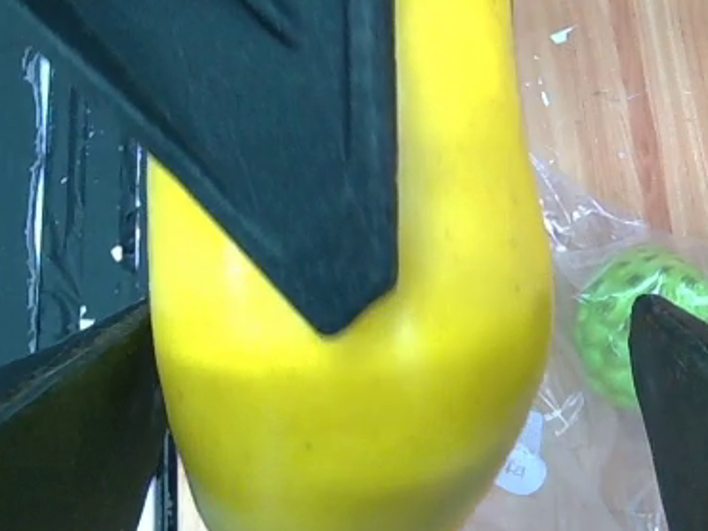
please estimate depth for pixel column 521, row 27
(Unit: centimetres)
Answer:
Close to 42.7 centimeters.
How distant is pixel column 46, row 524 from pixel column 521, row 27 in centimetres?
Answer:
Close to 39.3 centimeters.
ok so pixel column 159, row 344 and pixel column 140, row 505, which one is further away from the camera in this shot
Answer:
It's pixel column 140, row 505.
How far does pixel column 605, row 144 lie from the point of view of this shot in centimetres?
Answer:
Estimated at 40.8 centimeters.
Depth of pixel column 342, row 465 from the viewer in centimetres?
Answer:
About 10.1 centimeters.
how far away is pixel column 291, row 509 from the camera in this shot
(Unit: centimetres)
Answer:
Roughly 10.6 centimeters from the viewpoint.
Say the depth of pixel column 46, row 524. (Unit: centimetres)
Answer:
Roughly 10.4 centimeters from the viewpoint.
